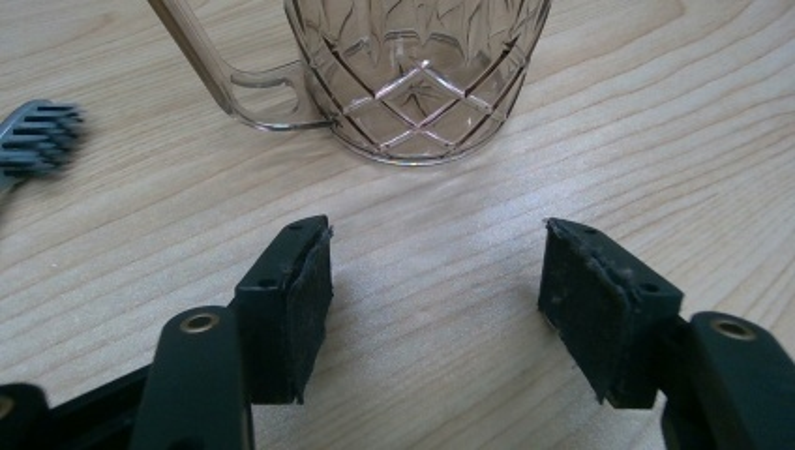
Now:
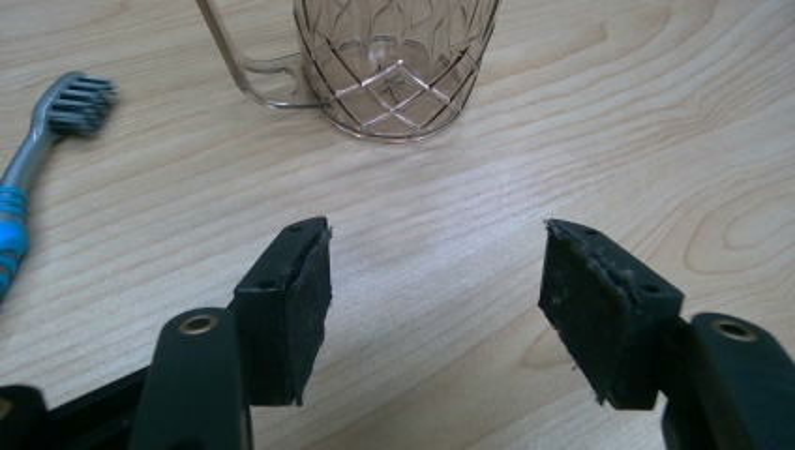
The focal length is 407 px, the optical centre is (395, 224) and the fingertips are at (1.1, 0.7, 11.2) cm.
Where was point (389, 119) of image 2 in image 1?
[413, 137]
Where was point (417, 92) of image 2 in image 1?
[449, 102]
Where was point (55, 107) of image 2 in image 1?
[5, 146]
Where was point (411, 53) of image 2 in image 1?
[440, 50]
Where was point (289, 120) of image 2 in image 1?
[291, 144]
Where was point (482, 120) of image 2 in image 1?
[533, 130]
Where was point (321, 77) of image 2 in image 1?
[325, 89]
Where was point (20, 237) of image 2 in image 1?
out of view
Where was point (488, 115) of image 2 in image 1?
[540, 122]
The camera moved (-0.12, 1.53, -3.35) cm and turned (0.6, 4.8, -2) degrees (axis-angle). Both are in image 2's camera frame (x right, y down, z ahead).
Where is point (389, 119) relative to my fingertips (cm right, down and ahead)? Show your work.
Same point in image 1: (413, 137)
Lens distortion: small
Without the rotation = (413, 137) rotated by (-0.6, -4.8, 2) degrees = (382, 142)
Parallax in y = 142 − 119 = 23 px
Pixels from centre = 142 − 224 = -82 px
Depth = (focal length × move down − pixels from centre × move ahead) ÷ parallax = (407 × 1.53 − (-82) × (-3.35)) ÷ 23 = (622.71 − 274.7) ÷ 23 = 348.01 ÷ 23 = 15.1 cm
Right of the camera = (x − centre x) × depth ÷ focal length = (389 − 395) × 15.1 ÷ 407 = -0.2 cm
Down from the camera = (y − centre y) × depth ÷ focal length = (119 − 224) × 15.1 ÷ 407 = -3.9 cm
Offset = (right, down, depth) − fingertips = (-0.2, -3.9, 15.1) − (1.1, 0.7, 11.2) = (-1.3, -4.6, 3.9) cm
Would closing now pinch that exact spot? no
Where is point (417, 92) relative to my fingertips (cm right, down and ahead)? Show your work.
Same point in image 1: (449, 102)
Lens distortion: small
Without the rotation = (449, 102) rotated by (-0.6, -4.8, 2) degrees = (419, 109)
Parallax in y = 109 − 92 = 17 px
Pixels from centre = 109 − 224 = -115 px
Depth = (focal length × move down − pixels from centre × move ahead) ÷ parallax = (407 × 1.53 − (-115) × (-3.35)) ÷ 17 = (622.71 − 385.25) ÷ 17 = 237.46 ÷ 17 = 14.0 cm
Right of the camera = (x − centre x) × depth ÷ focal length = (417 − 395) × 14.0 ÷ 407 = 0.8 cm
Down from the camera = (y − centre y) × depth ÷ focal length = (92 − 224) × 14.0 ÷ 407 = -4.5 cm
Offset = (right, down, depth) − fingertips = (0.8, -4.5, 14.0) − (1.1, 0.7, 11.2) = (-0.3, -5.2, 2.8) cm
Would closing now pinch that exact spot? no
